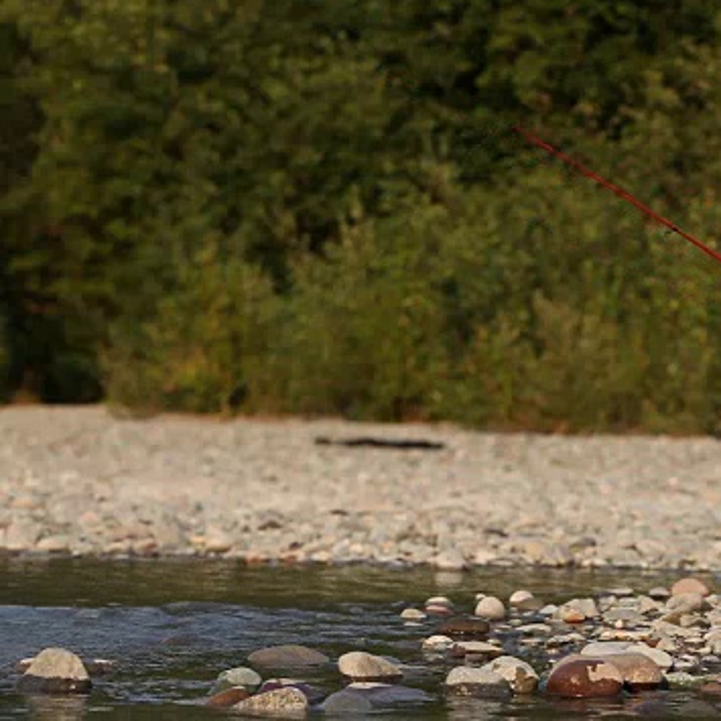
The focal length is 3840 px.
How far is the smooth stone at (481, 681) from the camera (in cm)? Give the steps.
Endpoints: (444, 680), (509, 684)
True span: about 15.7 cm
Span in the image = sqrt((509 - 444)^2 + (684 - 680)^2) = 65 px
Distance = focal length * true span / span in the image = 3840 * 15.7 / 65 = 927.5 cm
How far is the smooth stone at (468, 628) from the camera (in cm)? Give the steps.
Endpoints: (439, 626), (491, 627)
True span: about 14.7 cm
Span in the image = sqrt((491 - 439)^2 + (627 - 626)^2) = 52 px
Distance = focal length * true span / span in the image = 3840 * 14.7 / 52 = 1085.5 cm
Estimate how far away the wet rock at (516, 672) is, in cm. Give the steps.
Endpoints: (498, 656), (534, 691)
True span: about 12.1 cm
Span in the image = sqrt((534 - 498)^2 + (691 - 656)^2) = 50 px
Distance = focal length * true span / span in the image = 3840 * 12.1 / 50 = 929.3 cm
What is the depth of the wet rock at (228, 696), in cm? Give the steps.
Endpoints: (205, 704), (249, 691)
True span: about 10.5 cm
Span in the image = sqrt((249 - 205)^2 + (704 - 691)^2) = 46 px
Distance = focal length * true span / span in the image = 3840 * 10.5 / 46 = 876.5 cm
